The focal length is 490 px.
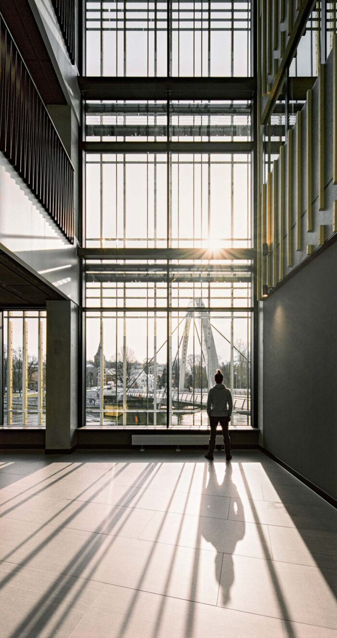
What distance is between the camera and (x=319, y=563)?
443cm

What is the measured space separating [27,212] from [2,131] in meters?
1.24

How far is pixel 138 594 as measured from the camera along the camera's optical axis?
380 cm

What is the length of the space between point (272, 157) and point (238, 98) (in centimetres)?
277

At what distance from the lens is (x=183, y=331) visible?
35.9 feet

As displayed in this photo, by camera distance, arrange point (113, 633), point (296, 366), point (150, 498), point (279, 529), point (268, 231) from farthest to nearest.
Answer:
point (268, 231) → point (296, 366) → point (150, 498) → point (279, 529) → point (113, 633)

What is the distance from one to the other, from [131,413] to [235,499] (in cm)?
462

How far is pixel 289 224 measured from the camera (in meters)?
7.70

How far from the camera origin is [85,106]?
11234 millimetres

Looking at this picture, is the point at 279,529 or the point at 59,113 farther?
the point at 59,113

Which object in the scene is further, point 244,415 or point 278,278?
point 244,415

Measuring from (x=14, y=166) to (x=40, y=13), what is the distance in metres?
3.12

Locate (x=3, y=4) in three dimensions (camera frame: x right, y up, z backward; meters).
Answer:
(-2.21, 4.19, -6.57)

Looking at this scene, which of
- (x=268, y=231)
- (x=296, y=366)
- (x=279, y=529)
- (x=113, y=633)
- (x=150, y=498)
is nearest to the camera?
(x=113, y=633)

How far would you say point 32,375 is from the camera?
35.0 feet

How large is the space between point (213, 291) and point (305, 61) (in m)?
5.11

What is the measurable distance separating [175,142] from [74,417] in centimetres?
645

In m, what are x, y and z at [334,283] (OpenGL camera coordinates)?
(2.02, 0.43, -5.99)

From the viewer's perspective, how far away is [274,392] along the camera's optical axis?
30.5 feet

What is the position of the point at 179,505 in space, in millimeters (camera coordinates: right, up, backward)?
(138, -2371, -6273)

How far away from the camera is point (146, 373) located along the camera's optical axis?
35.7 feet

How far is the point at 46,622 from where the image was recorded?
11.2 ft

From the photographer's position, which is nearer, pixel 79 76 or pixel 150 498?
pixel 150 498
